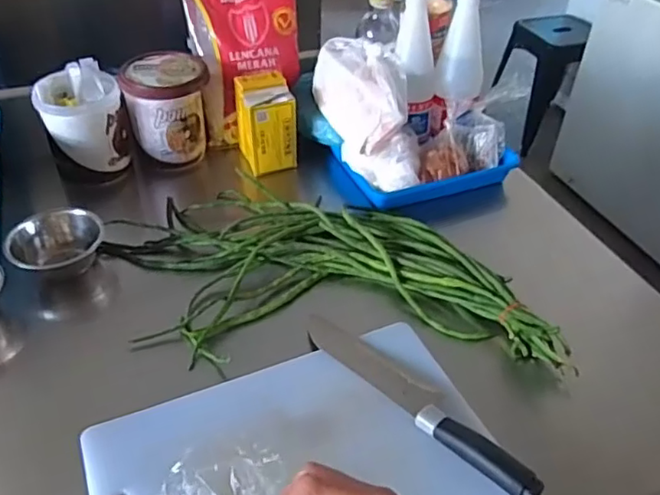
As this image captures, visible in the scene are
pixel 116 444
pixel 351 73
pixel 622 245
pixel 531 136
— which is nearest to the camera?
pixel 116 444

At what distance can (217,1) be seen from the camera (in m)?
0.90

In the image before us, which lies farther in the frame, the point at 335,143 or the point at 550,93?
the point at 550,93

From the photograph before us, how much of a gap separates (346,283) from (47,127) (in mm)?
454

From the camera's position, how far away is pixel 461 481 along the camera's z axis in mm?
531

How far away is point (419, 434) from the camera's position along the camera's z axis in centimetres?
55.7

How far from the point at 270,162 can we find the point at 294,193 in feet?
0.21

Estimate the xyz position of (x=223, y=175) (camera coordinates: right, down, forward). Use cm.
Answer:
(-17.5, -11.9, 98.5)

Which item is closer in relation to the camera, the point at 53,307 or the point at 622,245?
the point at 53,307

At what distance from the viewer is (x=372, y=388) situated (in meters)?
0.58

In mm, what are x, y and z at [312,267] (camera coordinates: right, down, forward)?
(-21, 25, 739)

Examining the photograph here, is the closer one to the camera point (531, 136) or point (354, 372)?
point (354, 372)

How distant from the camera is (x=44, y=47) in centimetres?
156.3

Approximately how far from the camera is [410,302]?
0.69 meters

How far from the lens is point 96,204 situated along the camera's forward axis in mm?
926

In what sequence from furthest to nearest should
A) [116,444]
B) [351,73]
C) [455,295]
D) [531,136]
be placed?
[531,136], [351,73], [455,295], [116,444]

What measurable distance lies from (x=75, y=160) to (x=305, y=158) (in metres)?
0.35

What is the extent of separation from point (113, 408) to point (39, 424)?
0.09 meters

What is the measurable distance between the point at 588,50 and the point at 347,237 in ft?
5.81

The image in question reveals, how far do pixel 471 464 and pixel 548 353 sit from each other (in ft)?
0.52

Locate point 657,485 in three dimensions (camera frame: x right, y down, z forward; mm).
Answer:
(363, 264, 667)

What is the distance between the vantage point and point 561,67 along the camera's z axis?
2475 millimetres

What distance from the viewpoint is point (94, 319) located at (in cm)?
76.6
